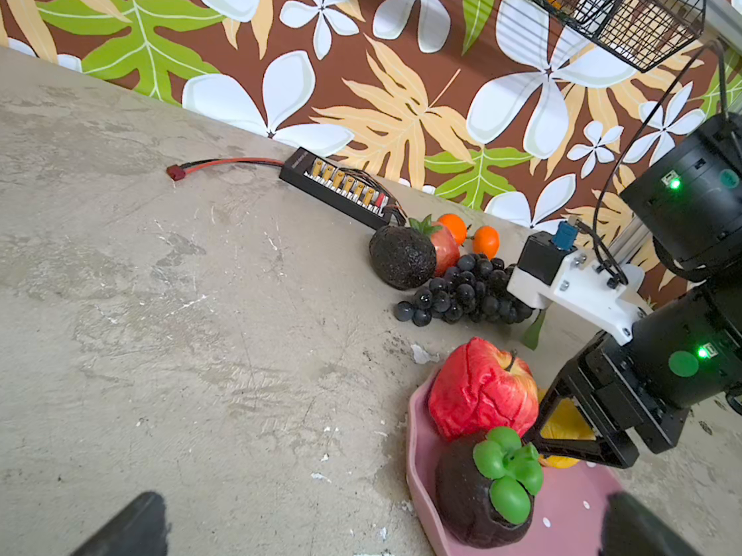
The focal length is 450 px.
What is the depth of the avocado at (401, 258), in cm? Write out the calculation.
Real span: about 6.6 cm
Edge pixels: (370, 258), (436, 258)
Span in the image = 436 - 370 = 66 px
Distance = focal length * real span / span in the image = 450 * 6.6 / 66 = 45.0 cm
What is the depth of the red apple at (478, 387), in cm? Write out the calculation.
Real span: about 7.1 cm
Edge pixels: (431, 391), (535, 384)
Span in the image = sqrt((535 - 431)^2 + (391 - 384)^2) = 104 px
Distance = focal length * real span / span in the image = 450 * 7.1 / 104 = 30.7 cm
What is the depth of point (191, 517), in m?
0.228
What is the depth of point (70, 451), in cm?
22.5
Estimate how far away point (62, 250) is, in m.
0.309
